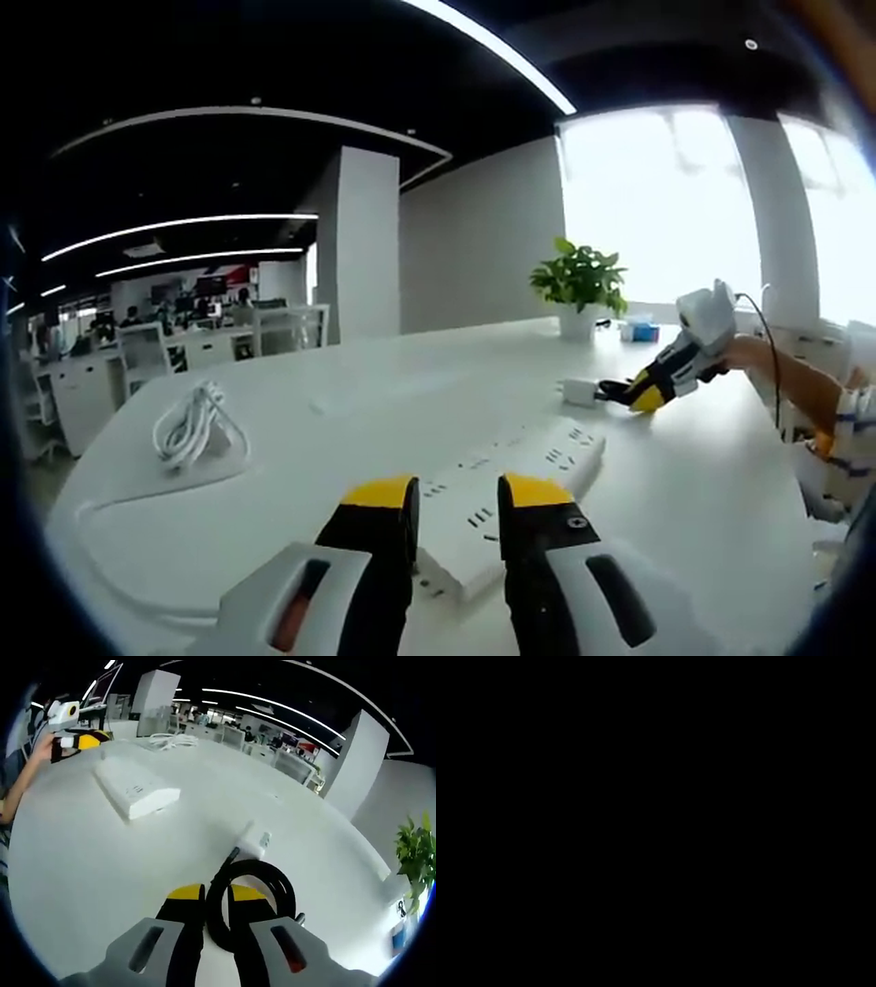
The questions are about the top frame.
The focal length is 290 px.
Query: Can you tell how far the long white plastic power strip near (472, 494) is from the camera?
Result: 0.17 m
Query: Between the long white plastic power strip near (472, 494) and point (319, 487), what's the distance?
Result: 0.14 m
Query: Let me know the depth of point (208, 390).
Result: 0.30 m
Query: What depth does the camera see point (472, 207) at?
Result: 2.91 m
